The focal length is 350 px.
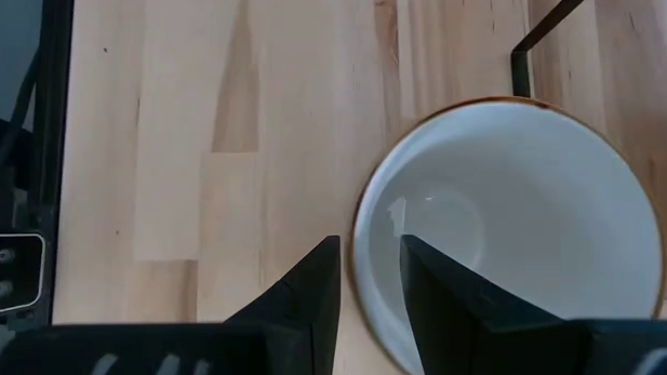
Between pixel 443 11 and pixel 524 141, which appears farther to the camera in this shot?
pixel 443 11

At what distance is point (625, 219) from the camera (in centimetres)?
10.9

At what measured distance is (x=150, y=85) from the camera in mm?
240

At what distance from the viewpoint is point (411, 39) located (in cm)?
23.4

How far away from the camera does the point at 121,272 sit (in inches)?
8.91

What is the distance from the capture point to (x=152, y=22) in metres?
0.245

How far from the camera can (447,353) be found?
0.234 feet

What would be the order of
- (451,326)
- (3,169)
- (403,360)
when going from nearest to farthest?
(451,326), (403,360), (3,169)

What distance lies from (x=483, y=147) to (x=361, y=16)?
15.4 centimetres

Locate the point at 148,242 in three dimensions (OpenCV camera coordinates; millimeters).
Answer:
(-119, 36, 228)

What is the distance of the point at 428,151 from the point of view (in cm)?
12.6

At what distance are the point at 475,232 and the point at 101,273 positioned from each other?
240 millimetres

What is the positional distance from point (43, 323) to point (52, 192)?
0.273 feet

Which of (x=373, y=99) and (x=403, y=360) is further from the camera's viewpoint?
(x=373, y=99)

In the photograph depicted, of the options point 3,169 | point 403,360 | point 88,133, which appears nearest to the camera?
point 403,360

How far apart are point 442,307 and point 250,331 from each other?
0.165 feet

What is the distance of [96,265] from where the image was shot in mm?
228

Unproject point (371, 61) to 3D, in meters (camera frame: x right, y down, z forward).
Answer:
(0.026, -0.084, 0.234)

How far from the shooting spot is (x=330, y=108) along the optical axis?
23.1cm

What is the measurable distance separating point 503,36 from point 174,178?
0.778 feet

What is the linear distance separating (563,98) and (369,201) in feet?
0.633

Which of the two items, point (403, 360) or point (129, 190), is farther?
point (129, 190)

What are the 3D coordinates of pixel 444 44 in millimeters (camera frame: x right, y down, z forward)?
(75, -95, 232)
